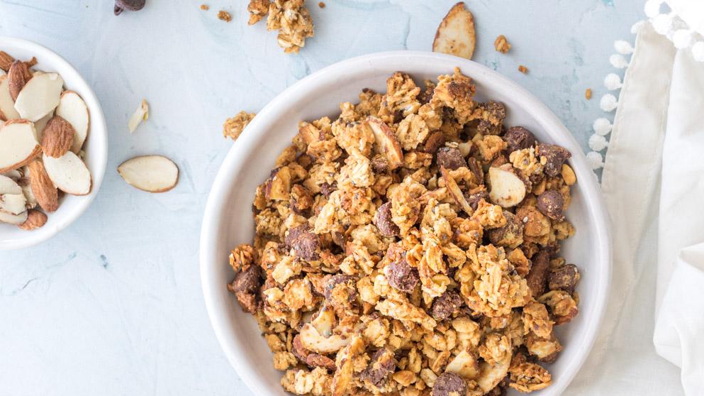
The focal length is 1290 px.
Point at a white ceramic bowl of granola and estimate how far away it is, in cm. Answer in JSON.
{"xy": [239, 228], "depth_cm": 45.0}
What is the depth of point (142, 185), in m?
0.47
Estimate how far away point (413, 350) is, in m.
0.43
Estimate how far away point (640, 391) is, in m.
0.46
